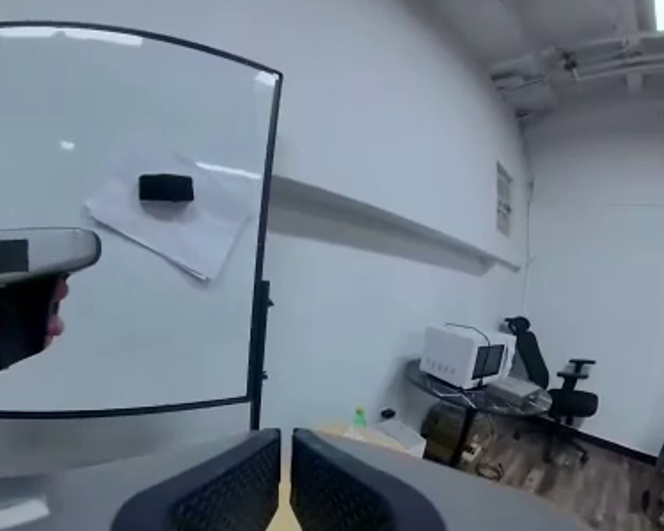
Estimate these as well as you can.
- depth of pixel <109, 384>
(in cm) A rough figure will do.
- 41 centimeters
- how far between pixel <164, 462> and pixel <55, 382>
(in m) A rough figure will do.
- 0.60 meters
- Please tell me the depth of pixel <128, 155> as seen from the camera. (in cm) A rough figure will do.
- 46 centimeters
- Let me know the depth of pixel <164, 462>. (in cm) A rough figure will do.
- 6 centimeters
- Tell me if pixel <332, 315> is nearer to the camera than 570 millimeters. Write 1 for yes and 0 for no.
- 0
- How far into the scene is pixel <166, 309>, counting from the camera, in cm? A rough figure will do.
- 50 centimeters
